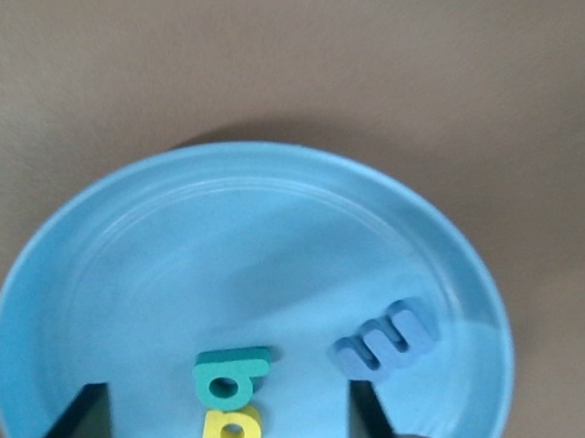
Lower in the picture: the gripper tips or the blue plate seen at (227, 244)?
the gripper tips
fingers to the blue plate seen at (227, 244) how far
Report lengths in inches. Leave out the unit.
2.2
